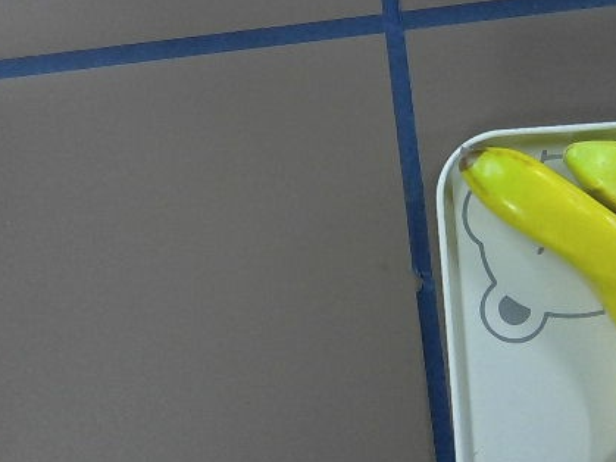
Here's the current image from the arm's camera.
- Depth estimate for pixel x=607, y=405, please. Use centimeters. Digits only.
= 36.4
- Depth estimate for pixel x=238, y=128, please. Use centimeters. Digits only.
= 35.7
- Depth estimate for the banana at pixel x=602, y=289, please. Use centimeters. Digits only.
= 33.1
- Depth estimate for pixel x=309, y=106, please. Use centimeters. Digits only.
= 35.5
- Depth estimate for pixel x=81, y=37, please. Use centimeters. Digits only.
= 35.4
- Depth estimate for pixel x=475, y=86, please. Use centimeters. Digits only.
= 35.3
